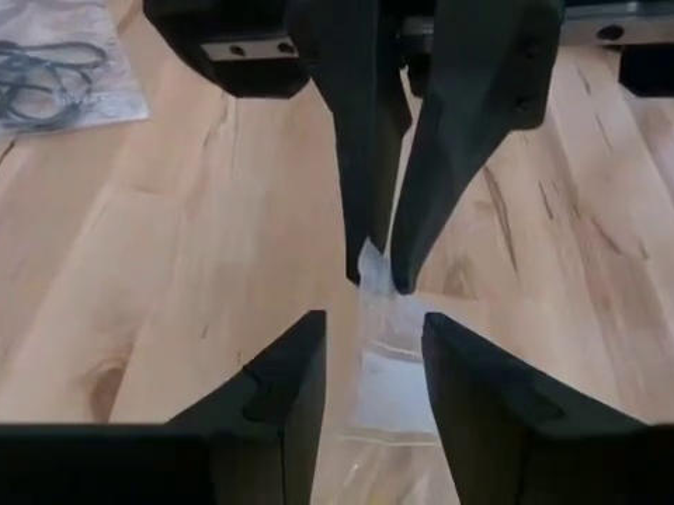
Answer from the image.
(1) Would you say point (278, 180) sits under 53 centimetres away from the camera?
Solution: yes
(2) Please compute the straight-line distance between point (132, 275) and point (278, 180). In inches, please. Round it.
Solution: 4 inches
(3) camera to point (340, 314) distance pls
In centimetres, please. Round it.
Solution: 24 centimetres
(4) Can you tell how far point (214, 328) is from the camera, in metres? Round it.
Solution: 0.22 metres
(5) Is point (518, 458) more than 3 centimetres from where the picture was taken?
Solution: yes
